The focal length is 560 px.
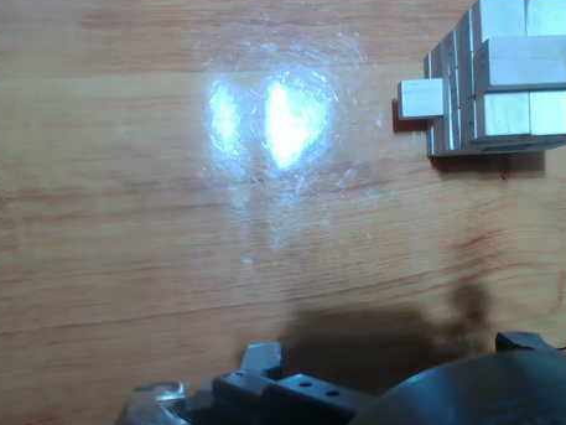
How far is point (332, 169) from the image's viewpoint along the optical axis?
42.5 centimetres

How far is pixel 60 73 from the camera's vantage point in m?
0.428

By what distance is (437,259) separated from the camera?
425 mm

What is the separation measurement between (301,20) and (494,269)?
238 mm

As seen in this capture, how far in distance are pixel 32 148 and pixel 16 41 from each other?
8.1 cm

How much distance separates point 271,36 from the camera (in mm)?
424

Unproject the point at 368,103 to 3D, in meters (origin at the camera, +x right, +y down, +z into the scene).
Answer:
(0.065, -0.082, 0.424)

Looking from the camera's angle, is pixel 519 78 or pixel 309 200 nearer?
pixel 519 78

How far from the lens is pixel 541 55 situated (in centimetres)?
29.2

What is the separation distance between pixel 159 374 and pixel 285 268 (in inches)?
4.95

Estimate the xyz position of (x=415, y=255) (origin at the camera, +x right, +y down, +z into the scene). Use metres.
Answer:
(0.101, 0.033, 0.425)

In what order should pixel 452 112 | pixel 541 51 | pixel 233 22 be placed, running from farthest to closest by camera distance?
pixel 233 22
pixel 452 112
pixel 541 51

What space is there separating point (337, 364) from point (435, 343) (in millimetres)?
76

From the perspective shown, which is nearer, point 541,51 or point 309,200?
point 541,51

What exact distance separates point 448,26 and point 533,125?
14.8cm

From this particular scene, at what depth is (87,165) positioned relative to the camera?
42.8 centimetres

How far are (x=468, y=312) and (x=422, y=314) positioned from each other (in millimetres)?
35

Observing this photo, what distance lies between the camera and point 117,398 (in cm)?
42.8

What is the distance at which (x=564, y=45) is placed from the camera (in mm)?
292

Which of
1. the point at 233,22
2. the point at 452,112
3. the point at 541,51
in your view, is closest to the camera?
the point at 541,51

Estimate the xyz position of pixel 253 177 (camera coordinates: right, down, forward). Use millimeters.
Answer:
(-23, -26, 426)

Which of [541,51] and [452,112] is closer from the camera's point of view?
[541,51]

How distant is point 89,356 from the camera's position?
0.428m
